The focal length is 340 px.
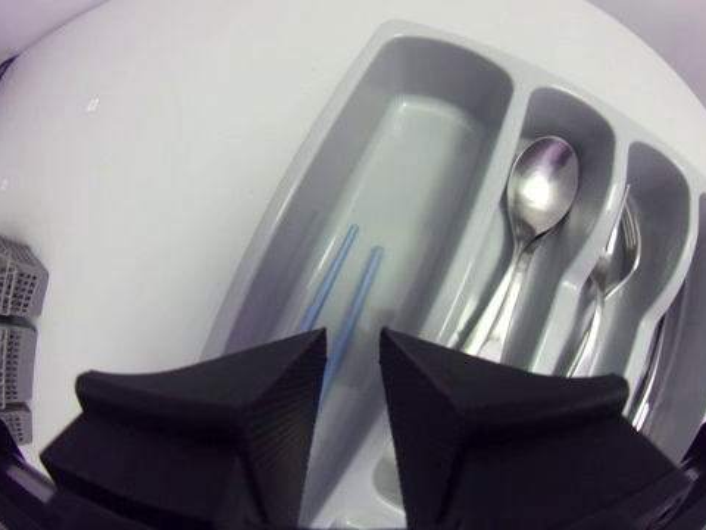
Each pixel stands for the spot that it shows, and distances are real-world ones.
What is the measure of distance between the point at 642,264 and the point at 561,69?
0.555ft

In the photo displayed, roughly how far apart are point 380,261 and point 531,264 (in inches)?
3.50

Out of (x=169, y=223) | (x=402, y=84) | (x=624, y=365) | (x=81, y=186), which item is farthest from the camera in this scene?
(x=81, y=186)

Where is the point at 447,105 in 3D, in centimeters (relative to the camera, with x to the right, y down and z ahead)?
(6.1, -10.1, 19.0)

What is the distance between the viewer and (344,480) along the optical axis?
12.7cm

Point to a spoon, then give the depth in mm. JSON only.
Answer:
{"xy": [536, 183], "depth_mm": 162}

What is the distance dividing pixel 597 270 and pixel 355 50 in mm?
232

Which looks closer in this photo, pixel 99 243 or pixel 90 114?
pixel 99 243

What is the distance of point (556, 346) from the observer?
146 millimetres

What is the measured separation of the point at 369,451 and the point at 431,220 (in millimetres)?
128

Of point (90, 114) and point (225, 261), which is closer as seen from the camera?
point (225, 261)

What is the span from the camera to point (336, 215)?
0.19 m

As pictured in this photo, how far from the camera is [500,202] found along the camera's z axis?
0.18 m

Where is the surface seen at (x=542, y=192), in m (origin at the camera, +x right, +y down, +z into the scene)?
(0.105, -0.039, 0.162)

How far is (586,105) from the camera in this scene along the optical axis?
134mm

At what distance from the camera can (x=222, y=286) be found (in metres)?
0.20

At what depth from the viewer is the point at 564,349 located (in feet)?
0.52

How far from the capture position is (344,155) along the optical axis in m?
0.17
